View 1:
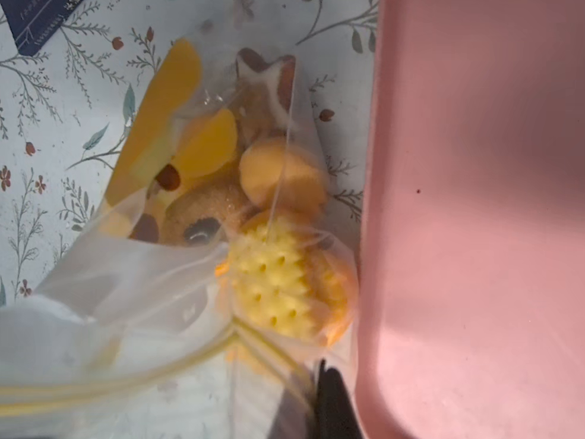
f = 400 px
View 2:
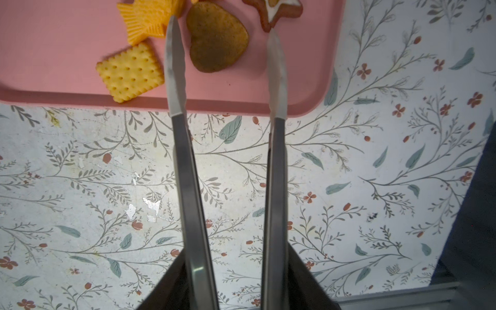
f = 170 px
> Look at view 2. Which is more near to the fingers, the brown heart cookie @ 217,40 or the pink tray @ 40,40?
The brown heart cookie
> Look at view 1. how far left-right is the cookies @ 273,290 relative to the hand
Left by 1.9 centimetres
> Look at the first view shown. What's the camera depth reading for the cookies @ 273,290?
Roughly 15.0 centimetres
